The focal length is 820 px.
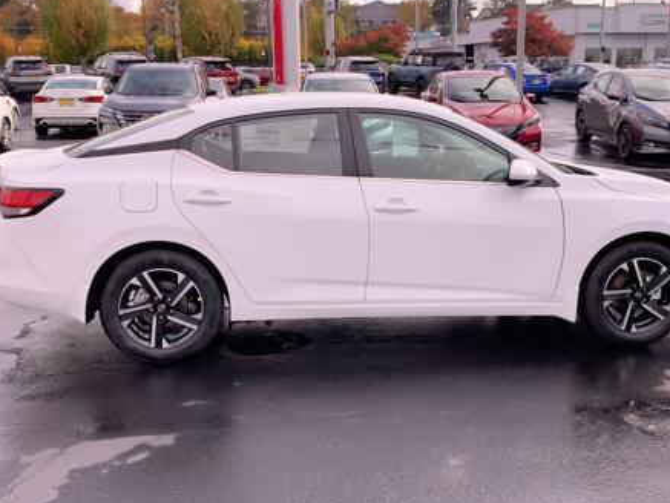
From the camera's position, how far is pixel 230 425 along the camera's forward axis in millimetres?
4304

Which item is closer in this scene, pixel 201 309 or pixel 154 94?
pixel 201 309

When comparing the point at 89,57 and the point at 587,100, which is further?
the point at 89,57

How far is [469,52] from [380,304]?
33.1 metres

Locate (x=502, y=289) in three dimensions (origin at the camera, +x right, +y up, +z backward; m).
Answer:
(1.05, -0.24, -5.10)

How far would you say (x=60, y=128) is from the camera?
2104 cm

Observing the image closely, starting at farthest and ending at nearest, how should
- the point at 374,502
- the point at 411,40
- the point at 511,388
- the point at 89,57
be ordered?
the point at 411,40 > the point at 89,57 > the point at 511,388 > the point at 374,502

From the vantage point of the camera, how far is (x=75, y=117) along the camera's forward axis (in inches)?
757

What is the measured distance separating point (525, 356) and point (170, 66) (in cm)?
1321

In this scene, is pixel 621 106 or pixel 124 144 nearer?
pixel 124 144

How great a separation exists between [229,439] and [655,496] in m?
2.04

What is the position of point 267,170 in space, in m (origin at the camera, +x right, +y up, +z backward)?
(-0.41, 0.49, -5.02)

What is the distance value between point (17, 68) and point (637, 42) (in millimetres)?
49973

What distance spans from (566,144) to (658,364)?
13.8m

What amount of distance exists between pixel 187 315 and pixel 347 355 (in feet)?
3.43

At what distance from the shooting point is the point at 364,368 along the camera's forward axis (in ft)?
16.6

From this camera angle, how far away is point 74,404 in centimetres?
460

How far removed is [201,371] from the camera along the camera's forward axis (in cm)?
503

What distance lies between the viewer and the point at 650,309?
17.3 ft

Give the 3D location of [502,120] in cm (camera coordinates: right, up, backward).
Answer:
(291, 228, -1420)

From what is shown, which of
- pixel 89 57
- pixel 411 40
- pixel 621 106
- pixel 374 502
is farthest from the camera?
pixel 411 40

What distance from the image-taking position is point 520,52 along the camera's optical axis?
21587 mm

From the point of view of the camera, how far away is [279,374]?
16.3 ft
